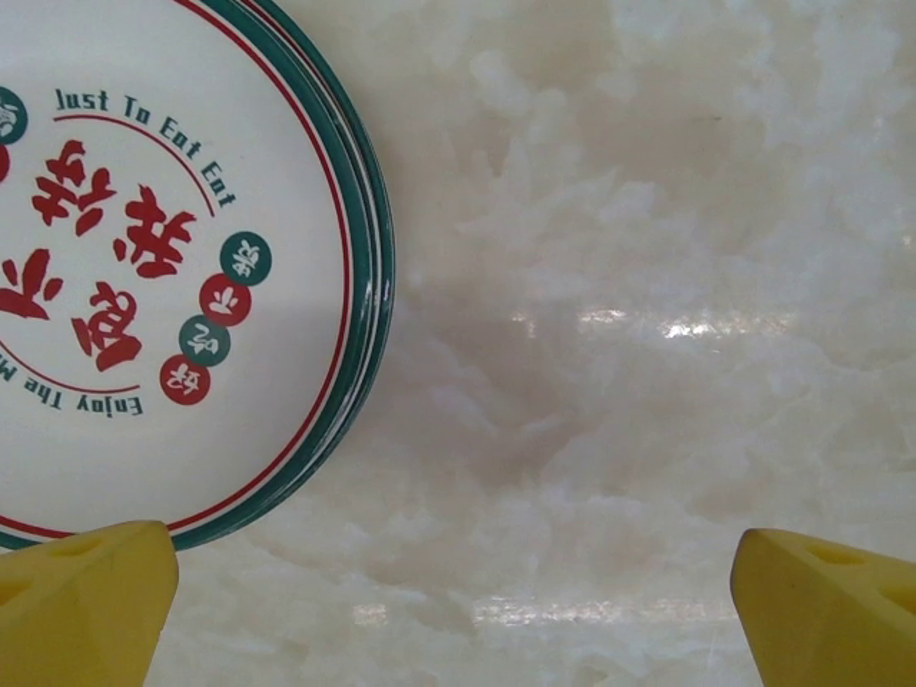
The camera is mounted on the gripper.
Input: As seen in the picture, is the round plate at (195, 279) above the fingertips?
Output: yes
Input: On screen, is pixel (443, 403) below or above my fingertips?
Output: above
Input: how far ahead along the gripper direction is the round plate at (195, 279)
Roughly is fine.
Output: ~10 centimeters
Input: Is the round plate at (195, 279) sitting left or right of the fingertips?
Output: left
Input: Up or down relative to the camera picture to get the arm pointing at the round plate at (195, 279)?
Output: up
